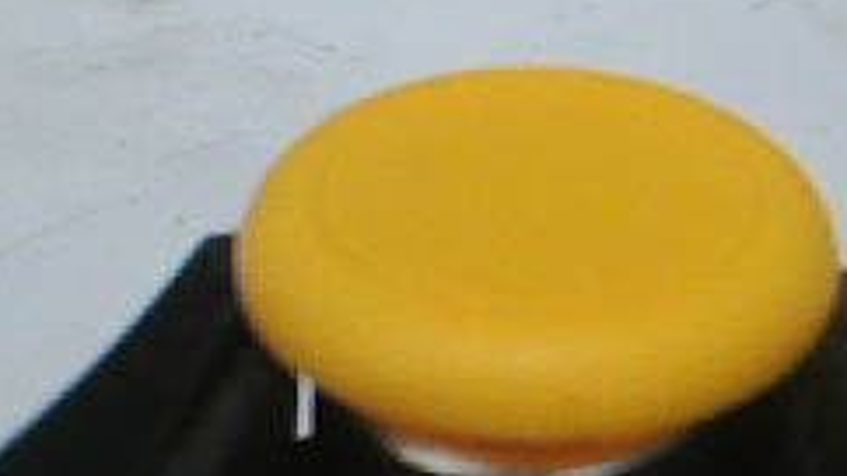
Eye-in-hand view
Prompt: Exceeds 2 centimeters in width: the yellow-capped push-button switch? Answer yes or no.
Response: Yes

